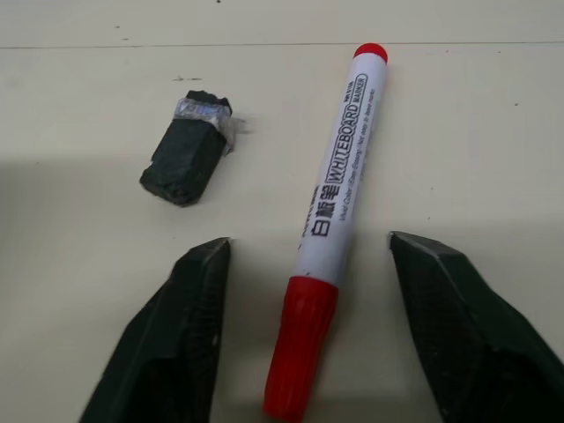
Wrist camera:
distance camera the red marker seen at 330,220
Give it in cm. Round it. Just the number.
10
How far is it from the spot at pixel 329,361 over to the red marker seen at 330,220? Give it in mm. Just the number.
39
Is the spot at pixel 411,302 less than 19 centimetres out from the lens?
Yes.
